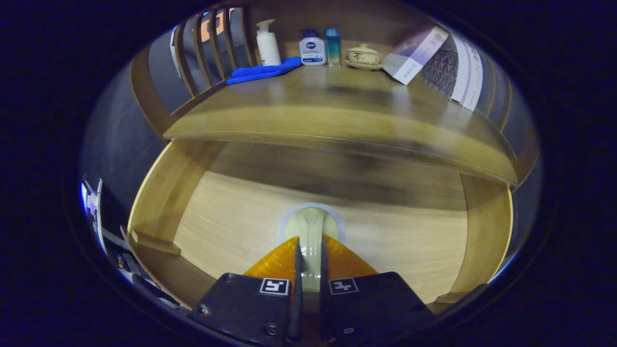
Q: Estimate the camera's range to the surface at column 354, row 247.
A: Approximately 16.0 cm
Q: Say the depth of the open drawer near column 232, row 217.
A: Approximately 19.8 cm
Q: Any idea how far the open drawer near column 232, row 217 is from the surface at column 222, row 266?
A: Approximately 9.0 cm
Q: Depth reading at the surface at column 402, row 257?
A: Approximately 14.3 cm
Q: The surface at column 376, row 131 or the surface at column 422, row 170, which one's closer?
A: The surface at column 376, row 131
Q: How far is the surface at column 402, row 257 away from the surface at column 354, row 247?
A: Approximately 6.9 cm
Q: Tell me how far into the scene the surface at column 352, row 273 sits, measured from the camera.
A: Approximately 7.6 cm
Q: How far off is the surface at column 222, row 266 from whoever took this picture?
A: Approximately 15.0 cm
